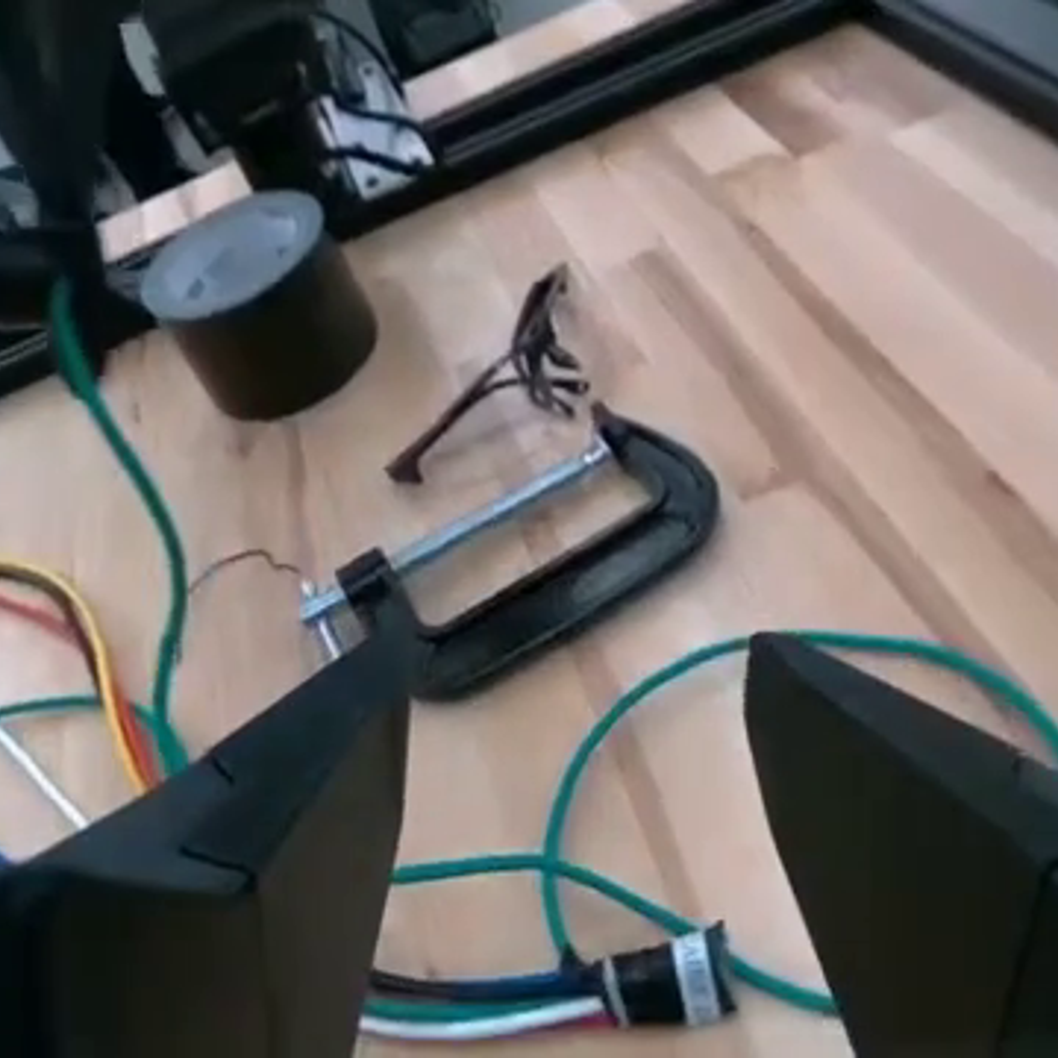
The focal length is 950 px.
Operator: If I'm facing the camera, should I look to my right or left of the black round spool to find the black C-clamp? Format: JSON
Robot: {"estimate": "left"}
Operator: Suppose the picture is mirrored left-to-right. Is the black C-clamp then to the right or left of the black round spool? Format: JSON
Robot: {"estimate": "left"}
